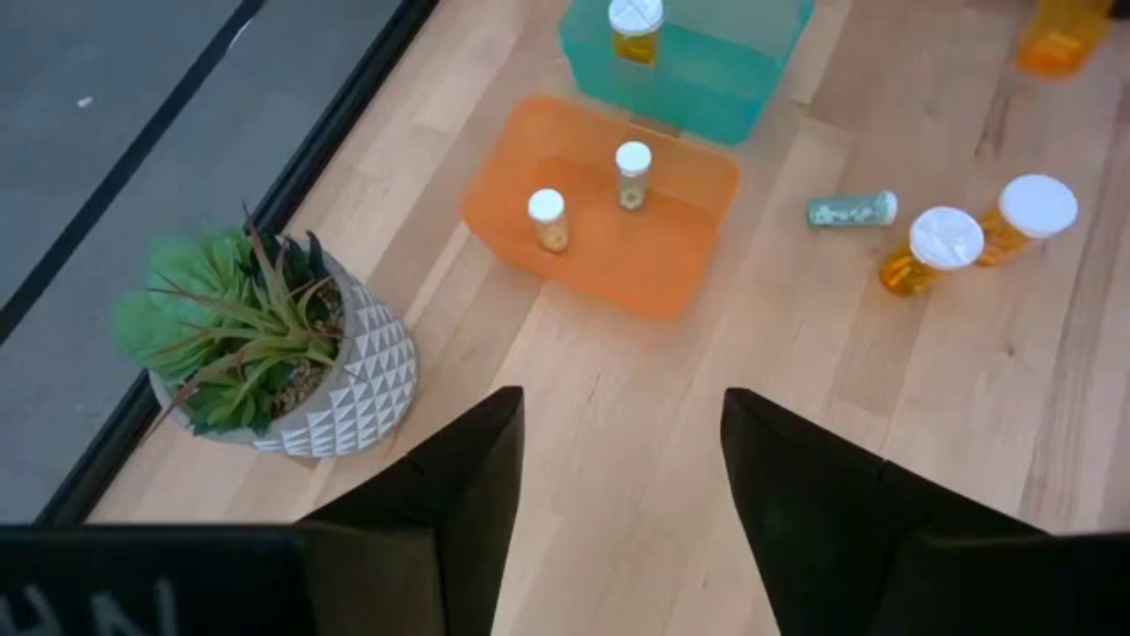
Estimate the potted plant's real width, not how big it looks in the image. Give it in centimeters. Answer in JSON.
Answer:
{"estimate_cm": 12.1}
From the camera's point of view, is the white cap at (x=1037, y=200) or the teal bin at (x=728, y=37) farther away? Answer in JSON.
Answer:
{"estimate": "teal bin"}
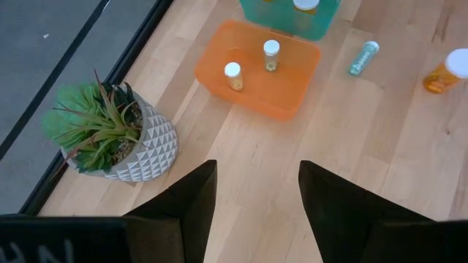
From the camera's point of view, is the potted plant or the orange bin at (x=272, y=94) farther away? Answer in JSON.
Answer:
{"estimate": "orange bin"}
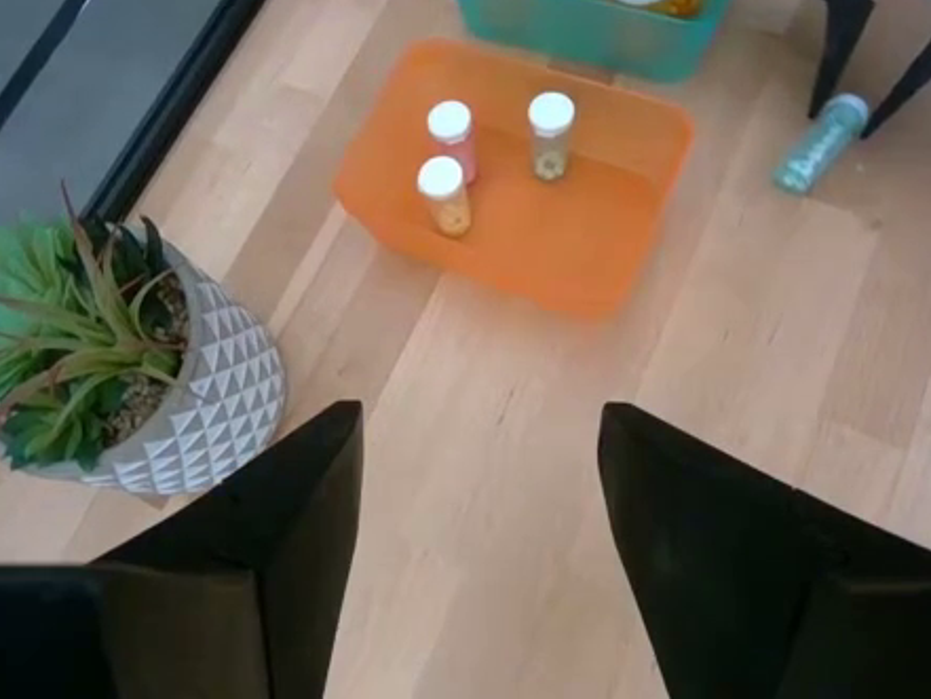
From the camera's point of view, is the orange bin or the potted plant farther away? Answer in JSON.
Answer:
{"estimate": "orange bin"}
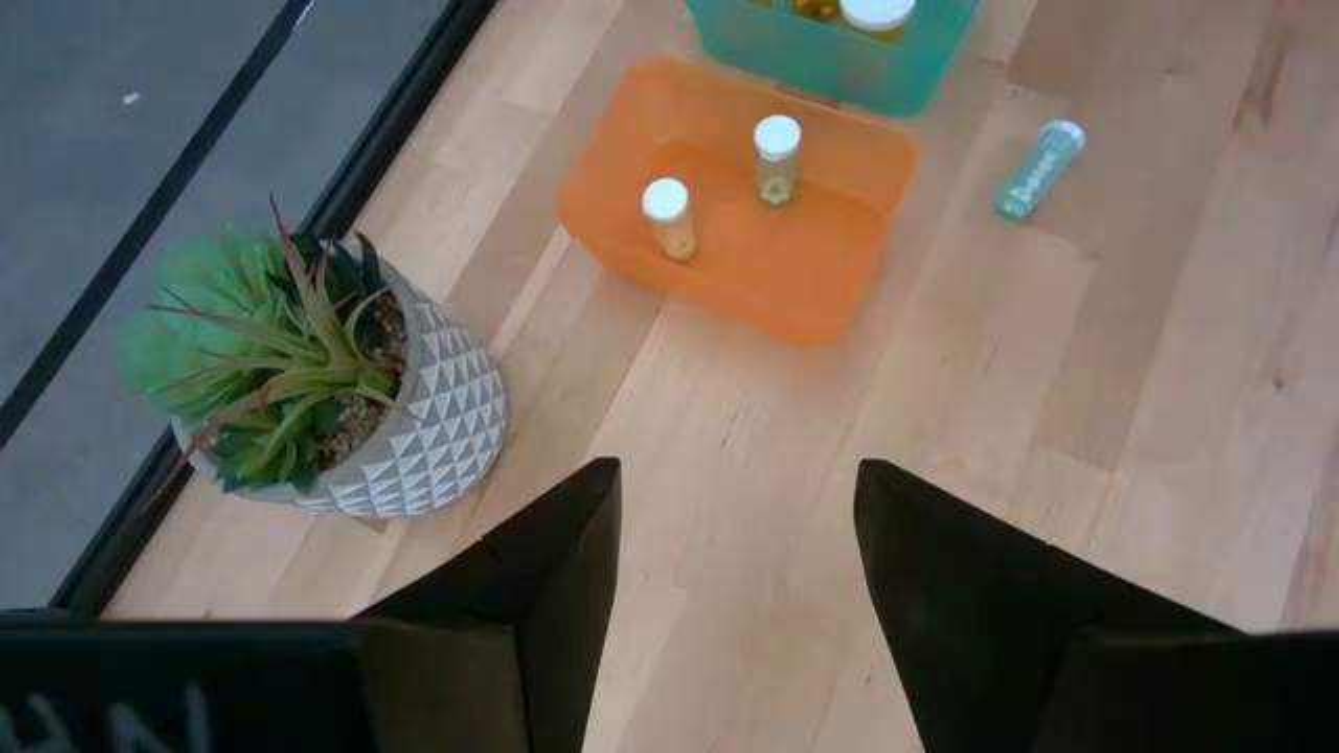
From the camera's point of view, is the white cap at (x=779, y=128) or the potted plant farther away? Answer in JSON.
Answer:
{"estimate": "white cap"}
